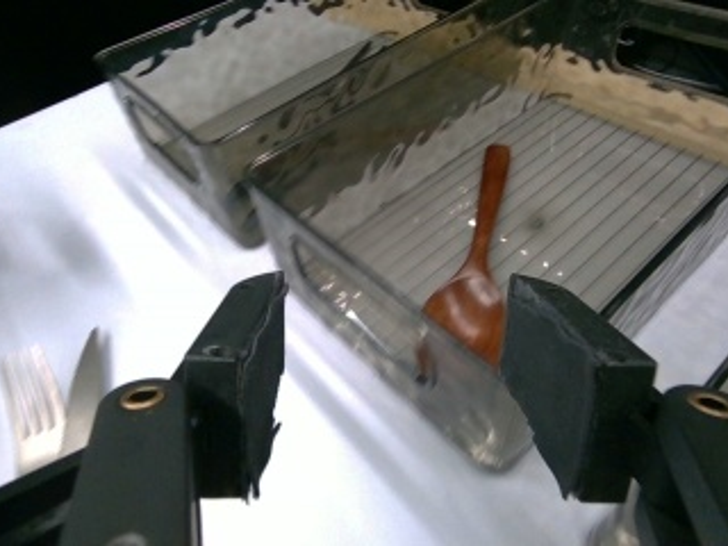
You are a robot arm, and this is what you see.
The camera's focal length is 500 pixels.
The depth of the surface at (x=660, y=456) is 2.6 inches.
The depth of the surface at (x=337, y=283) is 8.1 inches.
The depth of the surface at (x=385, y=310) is 7.0 inches.
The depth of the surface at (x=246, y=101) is 15.8 inches.
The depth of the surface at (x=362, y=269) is 6.8 inches.
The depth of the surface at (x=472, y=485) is 7.7 inches.
